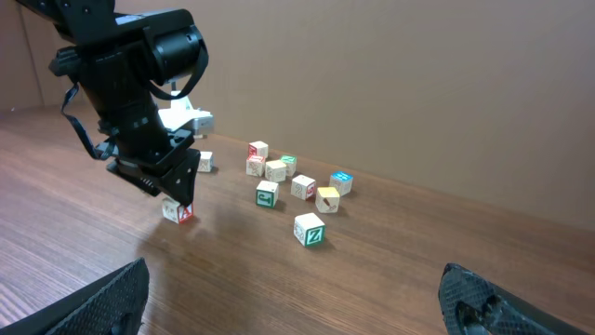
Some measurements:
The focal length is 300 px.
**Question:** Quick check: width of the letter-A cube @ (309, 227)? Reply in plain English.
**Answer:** Around 41 millimetres, I'd say.

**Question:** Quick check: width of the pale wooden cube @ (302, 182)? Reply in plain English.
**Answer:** Around 40 millimetres, I'd say.

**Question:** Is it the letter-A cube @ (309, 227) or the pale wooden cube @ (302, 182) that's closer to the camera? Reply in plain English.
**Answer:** The letter-A cube is nearer the lens.

